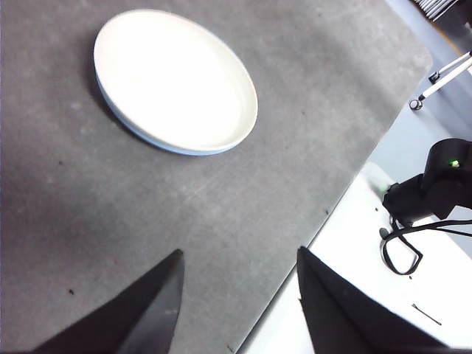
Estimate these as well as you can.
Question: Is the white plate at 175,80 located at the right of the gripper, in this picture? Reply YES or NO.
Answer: NO

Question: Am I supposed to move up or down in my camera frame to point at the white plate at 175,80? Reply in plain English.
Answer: That's a move up.

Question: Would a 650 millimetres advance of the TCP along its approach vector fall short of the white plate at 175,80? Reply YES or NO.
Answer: NO

